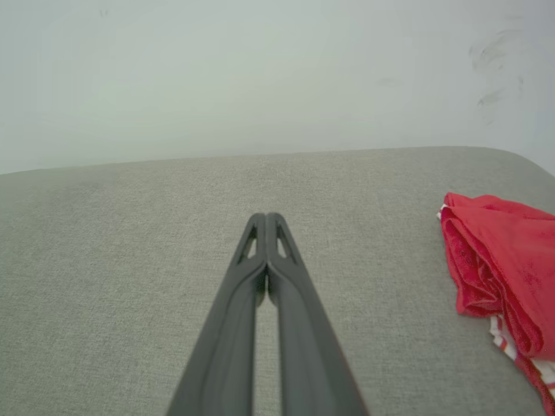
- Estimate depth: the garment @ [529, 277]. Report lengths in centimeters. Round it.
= 20
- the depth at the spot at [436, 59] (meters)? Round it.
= 0.54
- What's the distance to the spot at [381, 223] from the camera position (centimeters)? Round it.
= 31
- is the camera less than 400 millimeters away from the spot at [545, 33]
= No
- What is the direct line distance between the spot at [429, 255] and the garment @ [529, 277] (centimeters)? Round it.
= 8
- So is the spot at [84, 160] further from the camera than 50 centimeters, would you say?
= Yes
